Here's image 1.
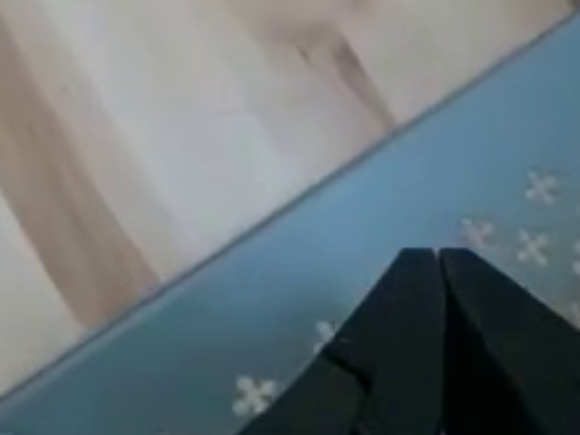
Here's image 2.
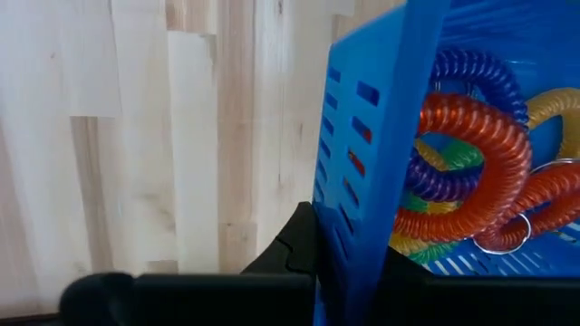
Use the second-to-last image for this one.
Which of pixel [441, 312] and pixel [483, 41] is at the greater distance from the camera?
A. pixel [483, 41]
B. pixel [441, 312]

A.

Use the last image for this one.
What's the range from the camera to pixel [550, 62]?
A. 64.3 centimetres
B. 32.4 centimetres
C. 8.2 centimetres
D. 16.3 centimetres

D.

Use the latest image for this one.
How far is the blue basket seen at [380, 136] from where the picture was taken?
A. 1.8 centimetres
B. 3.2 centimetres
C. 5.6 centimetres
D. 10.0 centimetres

C.

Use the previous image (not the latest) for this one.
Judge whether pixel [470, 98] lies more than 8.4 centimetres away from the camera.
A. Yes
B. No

A.

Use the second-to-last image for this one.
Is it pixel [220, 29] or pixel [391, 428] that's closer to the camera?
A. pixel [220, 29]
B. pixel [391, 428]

B.

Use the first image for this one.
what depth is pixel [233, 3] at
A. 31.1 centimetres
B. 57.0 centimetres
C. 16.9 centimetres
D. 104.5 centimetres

A.

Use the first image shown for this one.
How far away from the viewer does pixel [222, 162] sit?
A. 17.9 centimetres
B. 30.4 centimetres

B.

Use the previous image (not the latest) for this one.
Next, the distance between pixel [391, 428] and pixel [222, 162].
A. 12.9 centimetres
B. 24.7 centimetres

B.

